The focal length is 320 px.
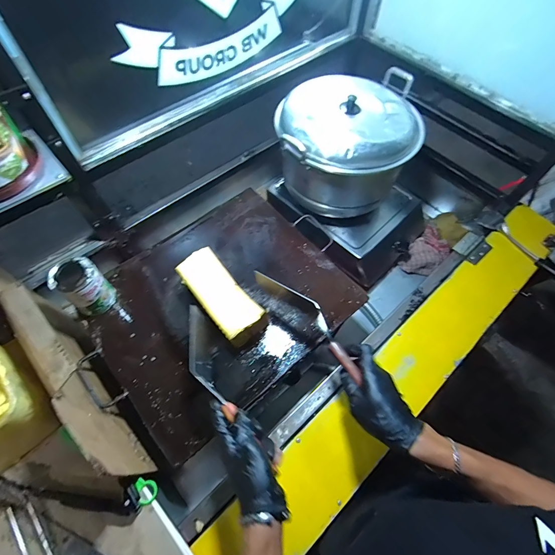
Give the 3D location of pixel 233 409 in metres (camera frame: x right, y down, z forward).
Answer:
(-0.065, 0.193, 0.470)

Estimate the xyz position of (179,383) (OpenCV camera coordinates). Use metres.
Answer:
(-0.180, 0.195, 0.591)

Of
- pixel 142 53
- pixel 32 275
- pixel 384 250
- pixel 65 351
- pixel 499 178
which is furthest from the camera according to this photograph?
pixel 499 178

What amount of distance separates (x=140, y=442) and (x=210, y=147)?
194.4cm

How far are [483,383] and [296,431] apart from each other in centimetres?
145.2

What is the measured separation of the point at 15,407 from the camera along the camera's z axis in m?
0.43

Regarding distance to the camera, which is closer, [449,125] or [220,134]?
[449,125]

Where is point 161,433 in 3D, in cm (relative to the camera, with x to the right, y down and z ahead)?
(-19.6, 26.2, 54.2)

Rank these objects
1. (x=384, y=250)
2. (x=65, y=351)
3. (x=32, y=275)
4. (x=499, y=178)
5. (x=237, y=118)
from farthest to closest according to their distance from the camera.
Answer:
1. (x=237, y=118)
2. (x=499, y=178)
3. (x=384, y=250)
4. (x=32, y=275)
5. (x=65, y=351)

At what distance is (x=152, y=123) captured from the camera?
0.67 metres

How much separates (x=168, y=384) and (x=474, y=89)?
919 mm

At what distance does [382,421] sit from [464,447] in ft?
0.33

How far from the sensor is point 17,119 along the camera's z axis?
464 mm

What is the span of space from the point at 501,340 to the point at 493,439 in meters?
0.47

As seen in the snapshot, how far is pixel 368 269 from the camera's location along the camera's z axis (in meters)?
0.91

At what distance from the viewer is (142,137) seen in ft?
2.10

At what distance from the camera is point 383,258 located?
2.953ft

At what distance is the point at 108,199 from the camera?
193.8cm

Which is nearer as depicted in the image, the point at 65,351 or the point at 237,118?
the point at 65,351

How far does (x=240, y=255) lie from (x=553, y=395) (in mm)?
1772

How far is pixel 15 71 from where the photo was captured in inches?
17.37

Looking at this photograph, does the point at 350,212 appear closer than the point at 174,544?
No

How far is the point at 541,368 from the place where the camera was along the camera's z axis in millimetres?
1594
